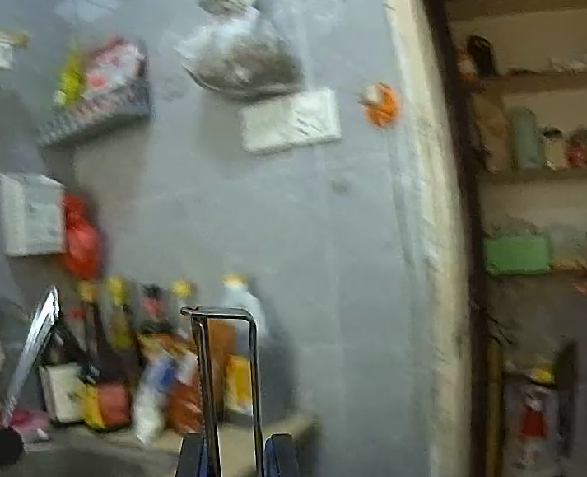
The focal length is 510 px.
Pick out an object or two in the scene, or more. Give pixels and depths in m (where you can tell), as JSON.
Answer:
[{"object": "metal peeler", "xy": [231, 393], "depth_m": 0.797}, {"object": "fork handle", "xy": [30, 356]}]

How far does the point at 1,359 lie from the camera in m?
0.776

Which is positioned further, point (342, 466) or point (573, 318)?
point (573, 318)

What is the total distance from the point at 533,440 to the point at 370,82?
1328mm

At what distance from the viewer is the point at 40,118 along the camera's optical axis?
1.006m

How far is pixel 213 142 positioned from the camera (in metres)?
0.925

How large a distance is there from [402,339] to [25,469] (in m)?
0.679

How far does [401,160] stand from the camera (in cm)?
78.7

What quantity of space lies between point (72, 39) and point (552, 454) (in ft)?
6.276

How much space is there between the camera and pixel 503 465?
5.226 feet

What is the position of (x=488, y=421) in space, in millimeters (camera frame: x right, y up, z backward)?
(738, -642, -1688)

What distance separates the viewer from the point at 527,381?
1705 millimetres

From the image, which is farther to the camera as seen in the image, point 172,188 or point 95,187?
point 95,187

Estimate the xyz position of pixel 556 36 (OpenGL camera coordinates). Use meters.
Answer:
(1.123, 0.886, -1.828)

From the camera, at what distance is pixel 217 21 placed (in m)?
0.837

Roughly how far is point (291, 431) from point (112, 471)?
29.5 cm

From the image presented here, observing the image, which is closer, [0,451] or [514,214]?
[0,451]

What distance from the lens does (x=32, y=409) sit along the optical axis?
87.5cm
